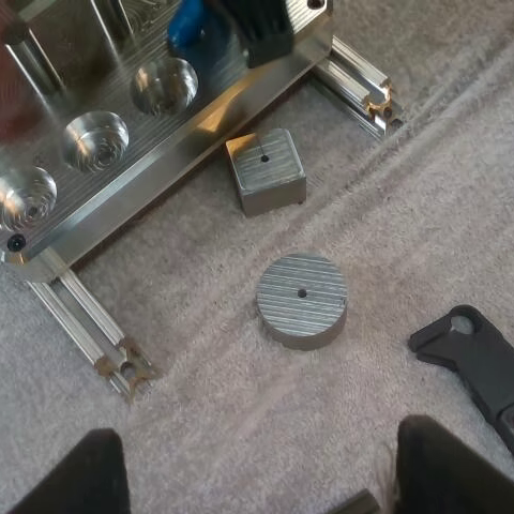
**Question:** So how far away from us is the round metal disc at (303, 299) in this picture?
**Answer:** 35.5 cm

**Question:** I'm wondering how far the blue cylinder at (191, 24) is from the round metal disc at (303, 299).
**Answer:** 17.4 cm

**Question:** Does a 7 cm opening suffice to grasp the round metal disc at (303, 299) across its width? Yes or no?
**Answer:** yes

